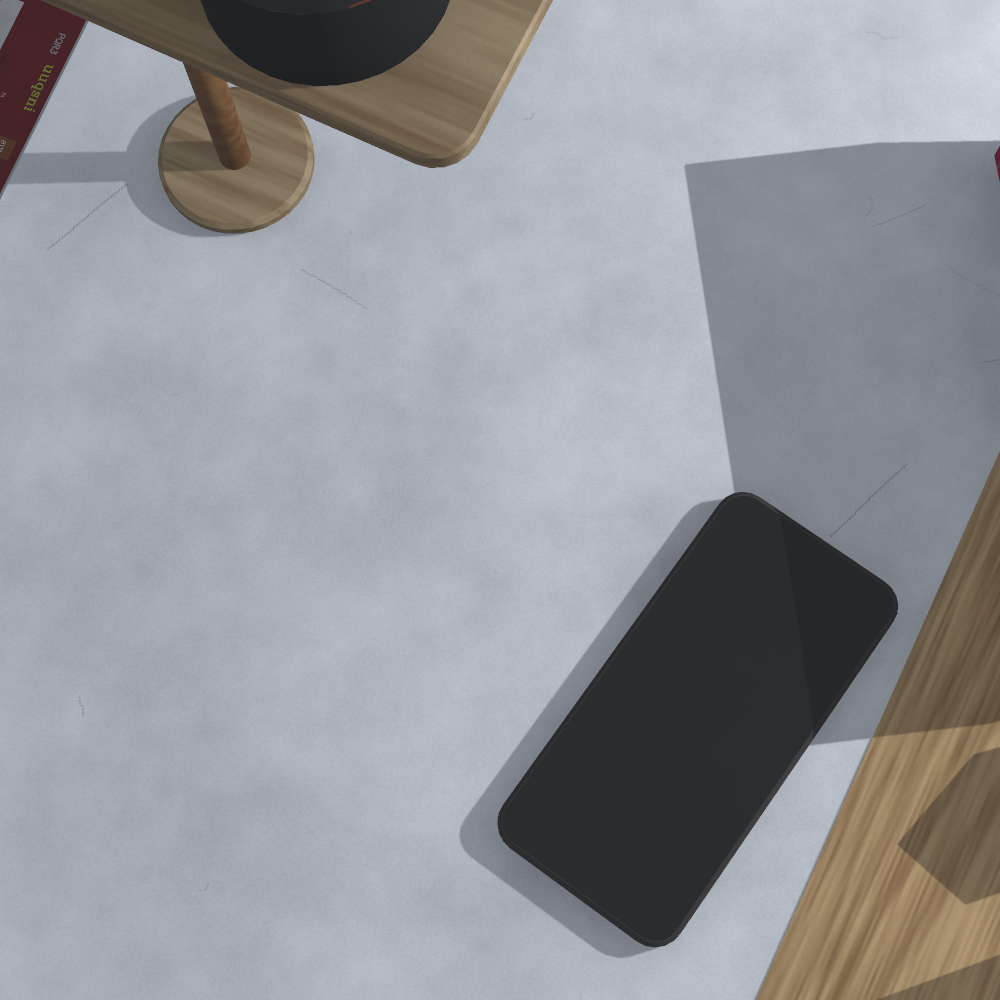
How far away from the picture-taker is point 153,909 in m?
0.658

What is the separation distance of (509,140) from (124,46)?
0.534 feet

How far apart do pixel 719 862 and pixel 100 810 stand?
22.4 cm

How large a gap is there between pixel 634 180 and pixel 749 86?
62mm

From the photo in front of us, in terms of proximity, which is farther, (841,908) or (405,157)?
(841,908)

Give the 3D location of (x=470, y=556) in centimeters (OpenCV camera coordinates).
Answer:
(-1.1, 2.1, 69.0)

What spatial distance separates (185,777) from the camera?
0.670 meters

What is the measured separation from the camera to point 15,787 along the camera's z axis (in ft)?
2.199

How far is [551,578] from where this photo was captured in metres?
0.687

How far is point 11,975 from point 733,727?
0.272 metres

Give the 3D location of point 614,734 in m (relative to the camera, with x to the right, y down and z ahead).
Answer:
(0.041, 0.085, 0.663)

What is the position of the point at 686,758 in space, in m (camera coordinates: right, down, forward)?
(0.067, 0.093, 0.660)

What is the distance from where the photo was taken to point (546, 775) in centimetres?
65.9

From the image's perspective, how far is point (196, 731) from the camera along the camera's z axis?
67.4 cm

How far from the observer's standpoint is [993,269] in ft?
2.349

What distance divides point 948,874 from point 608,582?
0.161 meters

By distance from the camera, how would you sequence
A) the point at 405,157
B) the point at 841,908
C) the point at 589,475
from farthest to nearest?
the point at 589,475, the point at 841,908, the point at 405,157

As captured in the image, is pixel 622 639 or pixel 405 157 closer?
pixel 405 157

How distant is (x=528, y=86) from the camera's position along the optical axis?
740mm

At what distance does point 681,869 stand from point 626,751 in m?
0.046

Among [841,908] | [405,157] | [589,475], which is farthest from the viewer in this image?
[589,475]

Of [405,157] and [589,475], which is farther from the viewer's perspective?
[589,475]

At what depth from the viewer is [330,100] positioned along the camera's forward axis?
527mm
